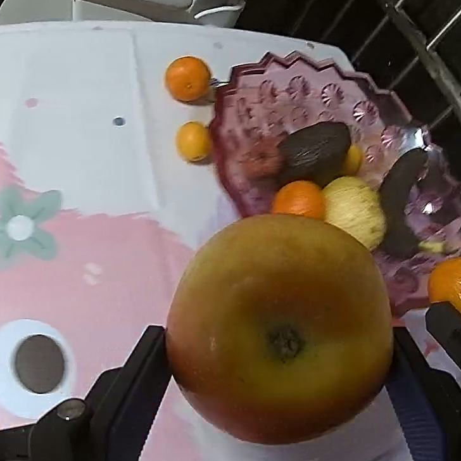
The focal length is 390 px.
**If the avocado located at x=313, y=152 gets towed away from the middle of the image, which side goes last, right or left?**
left

**Would the avocado need a longer hook than the larger orange located at x=458, y=280 to pull it in to the camera?**
yes

**Suppose the larger orange located at x=458, y=280 is centered in the frame; which way should the camera turn to center the avocado instead, left or right?**
left

**If someone said the larger orange located at x=458, y=280 is nearer the camera than the avocado, would they be right or wrong?**
right

